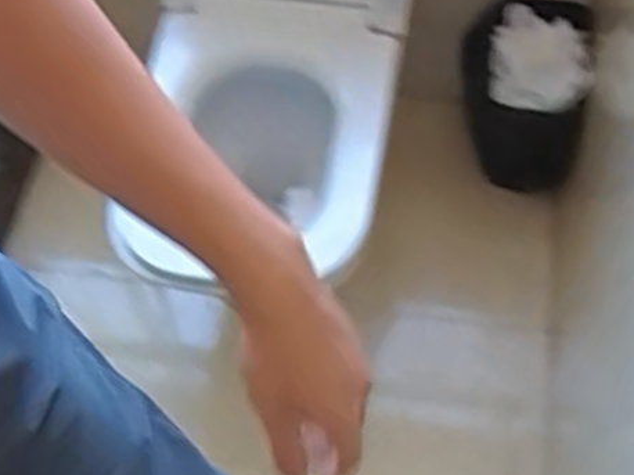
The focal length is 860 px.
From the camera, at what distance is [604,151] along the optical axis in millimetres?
1438

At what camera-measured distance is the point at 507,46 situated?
155.6cm

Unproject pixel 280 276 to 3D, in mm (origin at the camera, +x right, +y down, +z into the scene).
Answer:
(-18, 20, 437)

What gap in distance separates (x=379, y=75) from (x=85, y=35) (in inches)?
37.03

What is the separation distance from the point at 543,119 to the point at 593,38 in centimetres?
19.8

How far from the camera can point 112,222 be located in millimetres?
1153

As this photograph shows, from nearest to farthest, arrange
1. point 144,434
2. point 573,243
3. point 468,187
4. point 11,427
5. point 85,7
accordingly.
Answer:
1. point 85,7
2. point 11,427
3. point 144,434
4. point 573,243
5. point 468,187

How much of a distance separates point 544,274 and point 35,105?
1.275 meters

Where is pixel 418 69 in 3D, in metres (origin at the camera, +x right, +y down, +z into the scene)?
(0.205, -0.335, 1.753)

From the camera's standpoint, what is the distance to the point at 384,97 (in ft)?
4.315

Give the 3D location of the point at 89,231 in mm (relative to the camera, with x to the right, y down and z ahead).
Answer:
(-454, -9, 1774)

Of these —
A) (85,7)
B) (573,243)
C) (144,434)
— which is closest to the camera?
(85,7)

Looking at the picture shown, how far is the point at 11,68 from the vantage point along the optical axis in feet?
1.342

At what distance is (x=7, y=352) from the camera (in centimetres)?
59.7

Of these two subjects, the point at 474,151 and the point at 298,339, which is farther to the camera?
the point at 474,151

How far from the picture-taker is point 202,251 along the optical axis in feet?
1.442

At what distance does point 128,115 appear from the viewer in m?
0.422

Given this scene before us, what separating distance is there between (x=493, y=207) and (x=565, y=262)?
189 millimetres

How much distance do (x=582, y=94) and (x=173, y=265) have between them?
795 millimetres

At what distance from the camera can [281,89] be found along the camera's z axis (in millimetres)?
1340

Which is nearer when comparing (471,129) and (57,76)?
(57,76)

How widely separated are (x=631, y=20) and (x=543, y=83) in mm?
191

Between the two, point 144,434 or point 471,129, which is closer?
point 144,434
